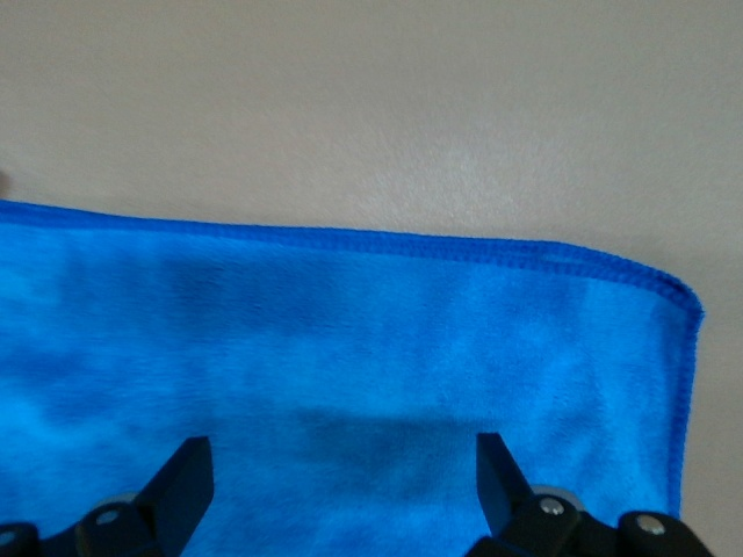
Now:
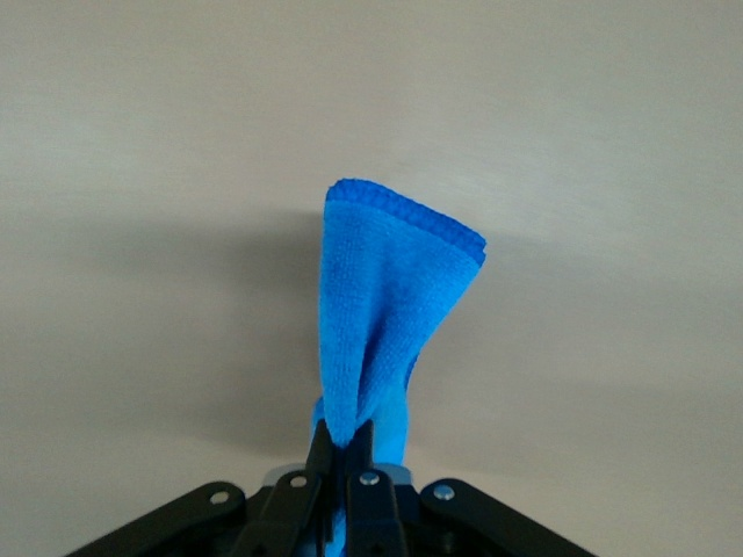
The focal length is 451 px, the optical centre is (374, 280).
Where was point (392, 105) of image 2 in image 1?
out of view
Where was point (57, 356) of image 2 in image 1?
out of view
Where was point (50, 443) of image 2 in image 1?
out of view
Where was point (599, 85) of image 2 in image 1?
out of view
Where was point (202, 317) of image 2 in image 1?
out of view
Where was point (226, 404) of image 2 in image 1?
out of view
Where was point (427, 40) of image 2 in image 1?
out of view
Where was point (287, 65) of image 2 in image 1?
out of view
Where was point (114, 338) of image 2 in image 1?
out of view
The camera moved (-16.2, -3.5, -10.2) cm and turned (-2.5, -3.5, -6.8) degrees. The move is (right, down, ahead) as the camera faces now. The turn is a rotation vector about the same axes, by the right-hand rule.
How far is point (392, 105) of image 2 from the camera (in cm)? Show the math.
Match in image 1: out of view, so can't triangulate
Depth by eye ≈ 26.8 cm
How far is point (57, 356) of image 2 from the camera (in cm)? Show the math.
Match in image 1: out of view, so can't triangulate
Depth by eye ≈ 29.4 cm
